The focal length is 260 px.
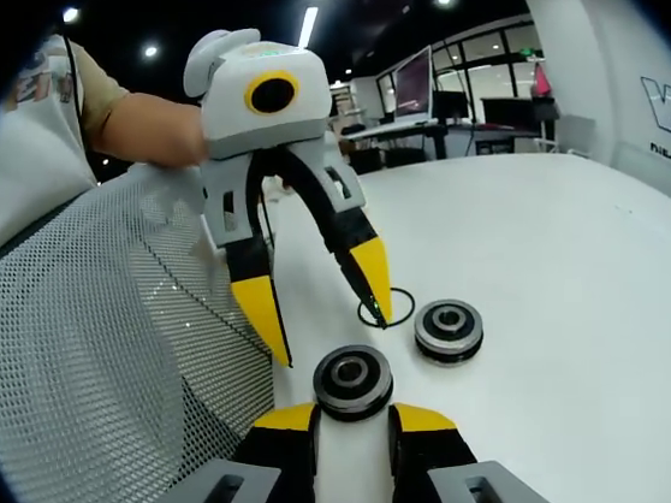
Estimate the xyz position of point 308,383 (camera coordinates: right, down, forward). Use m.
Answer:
(-0.018, 0.081, 0.143)

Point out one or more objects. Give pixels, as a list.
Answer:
- loose black rubber ring [413, 302]

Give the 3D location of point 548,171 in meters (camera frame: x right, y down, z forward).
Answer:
(0.520, -0.219, 0.445)

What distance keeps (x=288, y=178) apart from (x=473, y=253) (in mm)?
181

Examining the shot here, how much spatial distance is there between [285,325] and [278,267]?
3.94 inches

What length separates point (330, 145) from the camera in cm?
15.8

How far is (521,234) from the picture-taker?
23.2cm

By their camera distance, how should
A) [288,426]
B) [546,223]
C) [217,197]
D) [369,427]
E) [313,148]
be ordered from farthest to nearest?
[546,223] > [313,148] > [217,197] > [369,427] > [288,426]

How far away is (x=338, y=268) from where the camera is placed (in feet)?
0.825

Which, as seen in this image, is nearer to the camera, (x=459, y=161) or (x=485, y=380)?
(x=485, y=380)

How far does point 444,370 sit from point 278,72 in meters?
0.189

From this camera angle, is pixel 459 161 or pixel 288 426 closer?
pixel 288 426

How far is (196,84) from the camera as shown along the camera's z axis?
0.112m

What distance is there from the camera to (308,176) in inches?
6.00

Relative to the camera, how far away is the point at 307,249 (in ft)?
1.004

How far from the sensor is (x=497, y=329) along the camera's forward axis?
5.49 inches

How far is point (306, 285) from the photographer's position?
0.782ft

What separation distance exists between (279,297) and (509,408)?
205 millimetres
